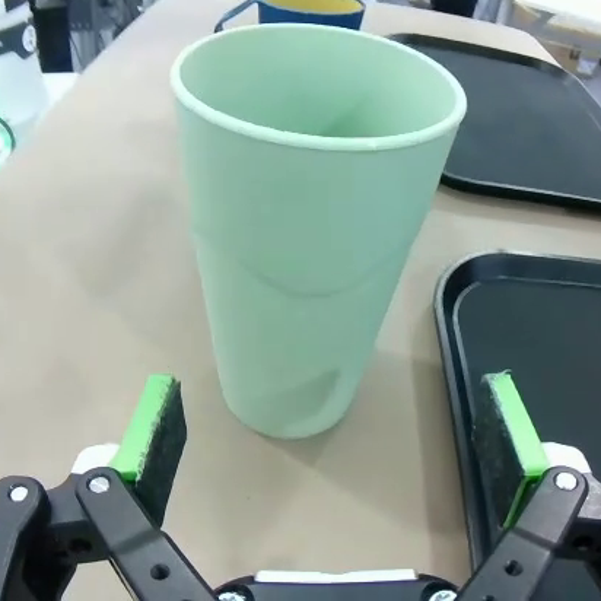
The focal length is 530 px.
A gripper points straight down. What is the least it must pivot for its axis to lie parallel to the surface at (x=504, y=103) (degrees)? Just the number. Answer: 89
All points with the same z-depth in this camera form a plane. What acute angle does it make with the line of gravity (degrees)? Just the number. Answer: 47
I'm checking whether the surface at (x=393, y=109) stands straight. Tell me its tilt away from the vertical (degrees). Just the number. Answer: 3
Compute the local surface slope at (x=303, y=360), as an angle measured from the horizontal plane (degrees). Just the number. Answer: 86
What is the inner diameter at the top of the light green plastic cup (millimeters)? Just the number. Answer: 83
